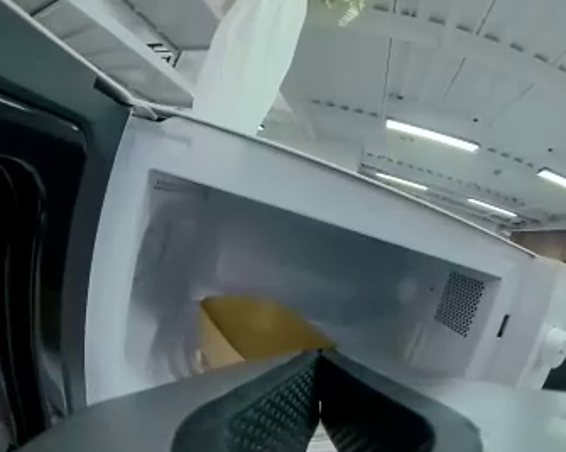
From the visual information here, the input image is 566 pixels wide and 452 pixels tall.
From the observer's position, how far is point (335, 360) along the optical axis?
94 millimetres

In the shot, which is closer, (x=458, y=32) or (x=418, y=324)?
(x=418, y=324)

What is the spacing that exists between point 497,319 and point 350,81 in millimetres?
3476

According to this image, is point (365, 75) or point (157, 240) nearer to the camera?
point (157, 240)

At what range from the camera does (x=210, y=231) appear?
390 millimetres

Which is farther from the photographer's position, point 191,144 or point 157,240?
point 157,240

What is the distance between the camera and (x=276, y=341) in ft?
0.980

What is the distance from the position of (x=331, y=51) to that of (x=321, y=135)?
7.015ft

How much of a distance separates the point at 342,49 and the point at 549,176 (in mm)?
3072

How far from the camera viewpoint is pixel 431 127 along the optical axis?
3.163m

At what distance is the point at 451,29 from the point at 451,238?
8.086ft

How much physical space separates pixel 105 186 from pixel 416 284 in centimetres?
30.9

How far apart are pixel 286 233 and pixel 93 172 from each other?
32.0cm

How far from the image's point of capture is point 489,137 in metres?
2.713

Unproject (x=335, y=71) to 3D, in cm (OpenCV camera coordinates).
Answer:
(61.2, -196.5, 289.1)

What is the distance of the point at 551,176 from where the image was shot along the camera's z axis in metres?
2.166

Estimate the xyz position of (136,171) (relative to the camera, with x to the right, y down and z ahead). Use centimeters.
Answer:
(-7.6, -2.8, 12.5)

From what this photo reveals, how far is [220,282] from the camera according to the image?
0.410 m

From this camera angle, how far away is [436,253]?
158 mm

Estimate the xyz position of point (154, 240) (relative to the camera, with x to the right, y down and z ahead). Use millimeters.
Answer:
(-141, 15, 271)

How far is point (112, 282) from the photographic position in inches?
5.16

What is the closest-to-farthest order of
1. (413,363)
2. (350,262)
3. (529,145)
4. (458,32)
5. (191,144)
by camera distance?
(191,144)
(413,363)
(350,262)
(458,32)
(529,145)

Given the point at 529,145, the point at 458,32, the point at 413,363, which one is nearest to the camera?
the point at 413,363
